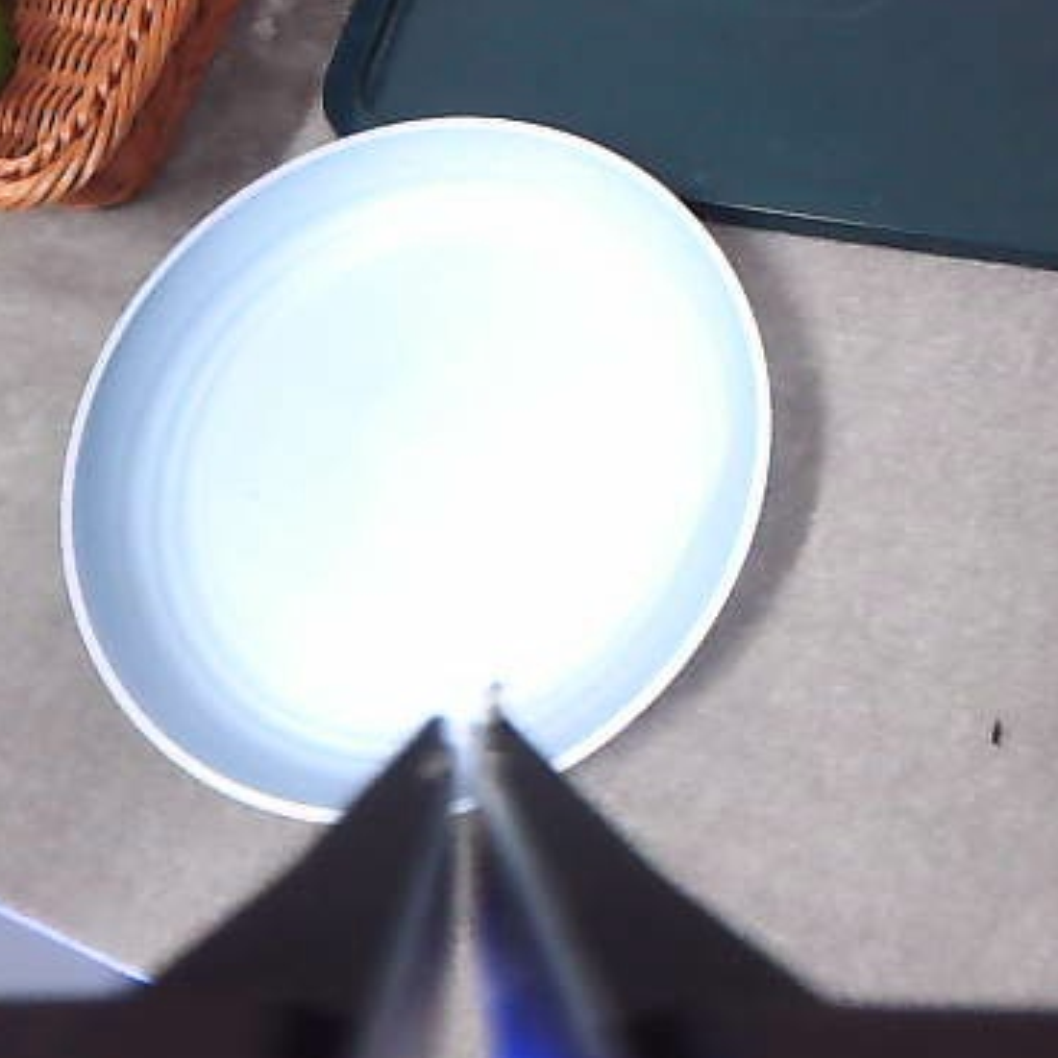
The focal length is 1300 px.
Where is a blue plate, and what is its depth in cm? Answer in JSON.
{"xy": [240, 419], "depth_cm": 38.9}
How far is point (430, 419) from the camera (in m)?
0.37
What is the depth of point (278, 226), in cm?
38.1
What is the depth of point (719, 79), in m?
0.37
